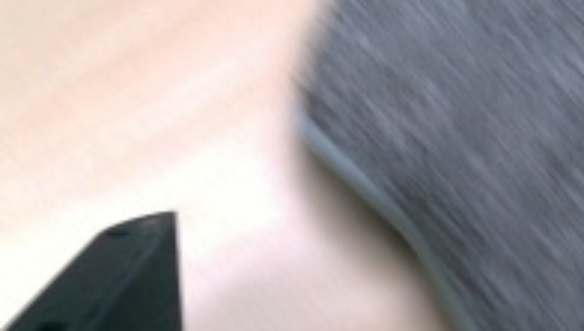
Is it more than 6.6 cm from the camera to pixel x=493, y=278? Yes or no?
yes
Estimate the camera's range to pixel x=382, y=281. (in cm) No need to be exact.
16 cm
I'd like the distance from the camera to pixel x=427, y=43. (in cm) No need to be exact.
20 cm
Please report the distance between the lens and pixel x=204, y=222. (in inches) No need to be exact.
7 in
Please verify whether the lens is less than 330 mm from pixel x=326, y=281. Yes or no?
yes
